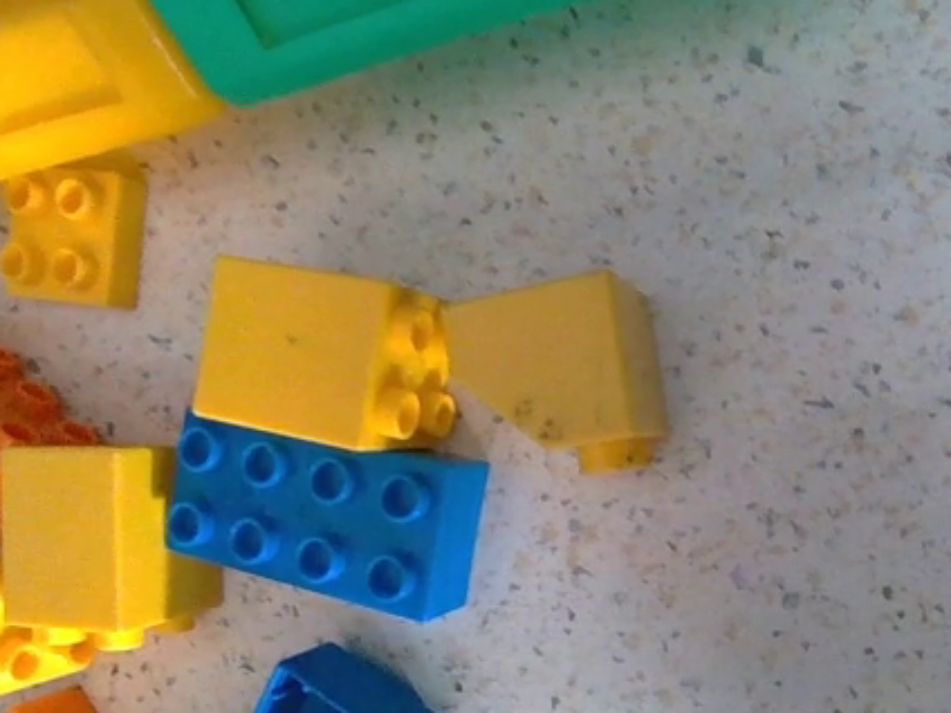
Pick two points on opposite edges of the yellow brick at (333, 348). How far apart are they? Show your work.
Real span ≈ 3.1 cm
Edge pixels: (319, 442), (345, 274)
Apparent span = √((345 - 319)² + (442 - 274)²) = 170 px
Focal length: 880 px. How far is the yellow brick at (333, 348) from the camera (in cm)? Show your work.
Distance = focal length × real span / apparent span = 880 × 3.1 / 170 = 16.0 cm
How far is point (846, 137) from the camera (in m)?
0.165
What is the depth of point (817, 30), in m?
0.166
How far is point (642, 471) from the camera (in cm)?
17.8
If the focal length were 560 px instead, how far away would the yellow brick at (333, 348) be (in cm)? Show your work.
Distance = focal length × real span / apparent span = 560 × 3.1 / 170 = 10.2 cm
